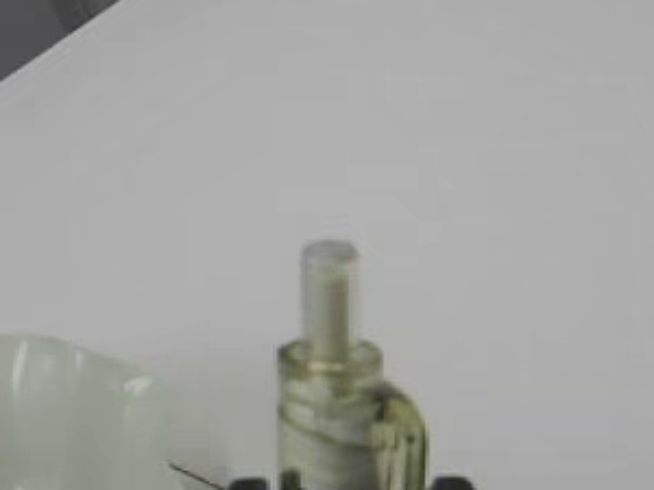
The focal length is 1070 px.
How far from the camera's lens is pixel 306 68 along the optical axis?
65.5 centimetres

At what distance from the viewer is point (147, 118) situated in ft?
2.167

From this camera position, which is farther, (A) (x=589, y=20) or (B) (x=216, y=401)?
(A) (x=589, y=20)

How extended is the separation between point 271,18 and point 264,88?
0.103m

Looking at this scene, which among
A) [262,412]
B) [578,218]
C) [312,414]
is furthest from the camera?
[578,218]

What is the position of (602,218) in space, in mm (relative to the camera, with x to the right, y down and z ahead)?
(118, -11, 455)

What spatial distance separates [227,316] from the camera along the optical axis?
1.552 feet

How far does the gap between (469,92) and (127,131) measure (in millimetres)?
211

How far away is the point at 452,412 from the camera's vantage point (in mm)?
388

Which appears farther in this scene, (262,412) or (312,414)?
(262,412)

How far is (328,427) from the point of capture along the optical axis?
0.336 feet

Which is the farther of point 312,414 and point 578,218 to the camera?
point 578,218

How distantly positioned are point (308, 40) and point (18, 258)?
23.7 centimetres

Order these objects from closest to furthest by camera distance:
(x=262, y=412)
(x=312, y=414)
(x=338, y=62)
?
(x=312, y=414)
(x=262, y=412)
(x=338, y=62)

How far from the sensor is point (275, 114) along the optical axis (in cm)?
61.6

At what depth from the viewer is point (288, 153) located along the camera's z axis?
22.70 inches

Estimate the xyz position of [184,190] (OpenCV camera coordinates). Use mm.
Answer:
(-76, -29, 576)

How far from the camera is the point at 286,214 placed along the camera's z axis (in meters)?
0.527

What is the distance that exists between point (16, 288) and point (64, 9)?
0.961m

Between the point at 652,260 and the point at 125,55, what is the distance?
1.463 ft

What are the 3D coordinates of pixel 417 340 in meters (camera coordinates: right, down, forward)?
(0.036, 0.038, 0.425)

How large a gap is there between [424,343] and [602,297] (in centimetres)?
7.2

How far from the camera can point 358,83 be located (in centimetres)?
61.9
